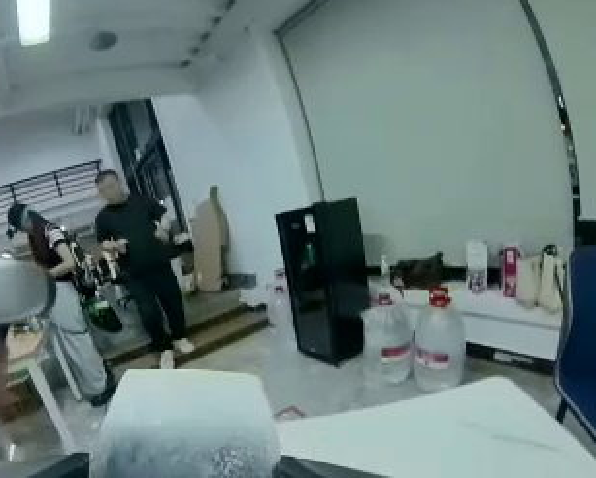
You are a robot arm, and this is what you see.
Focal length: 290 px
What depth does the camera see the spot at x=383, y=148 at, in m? 2.26
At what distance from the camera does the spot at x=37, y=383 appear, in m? 0.88
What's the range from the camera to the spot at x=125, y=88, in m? 2.69
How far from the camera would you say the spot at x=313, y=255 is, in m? 1.95
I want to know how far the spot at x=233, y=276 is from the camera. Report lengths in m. 3.67
